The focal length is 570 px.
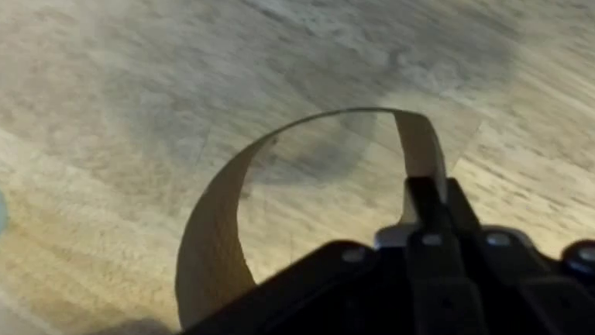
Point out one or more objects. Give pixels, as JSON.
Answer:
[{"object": "ring", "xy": [211, 250]}]

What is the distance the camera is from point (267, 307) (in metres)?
0.104

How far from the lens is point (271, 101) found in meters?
0.263

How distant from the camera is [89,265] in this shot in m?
0.338

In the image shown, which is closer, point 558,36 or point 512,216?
point 558,36

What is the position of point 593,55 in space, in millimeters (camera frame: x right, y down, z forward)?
(116, -44, 215)

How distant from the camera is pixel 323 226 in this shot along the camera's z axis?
0.284m

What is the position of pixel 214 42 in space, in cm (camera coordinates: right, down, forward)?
(-3.7, -5.7, 25.9)

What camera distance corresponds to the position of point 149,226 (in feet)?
1.029

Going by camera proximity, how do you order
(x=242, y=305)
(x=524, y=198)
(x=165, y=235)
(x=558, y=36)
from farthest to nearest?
(x=165, y=235)
(x=524, y=198)
(x=558, y=36)
(x=242, y=305)

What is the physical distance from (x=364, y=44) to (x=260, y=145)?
68mm

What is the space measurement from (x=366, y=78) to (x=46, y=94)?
0.540 ft

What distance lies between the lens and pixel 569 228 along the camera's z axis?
247 mm

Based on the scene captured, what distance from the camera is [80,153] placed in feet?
1.002

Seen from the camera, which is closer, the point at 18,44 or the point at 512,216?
the point at 512,216

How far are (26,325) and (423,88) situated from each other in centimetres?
29.2

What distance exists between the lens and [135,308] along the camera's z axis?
0.342 meters
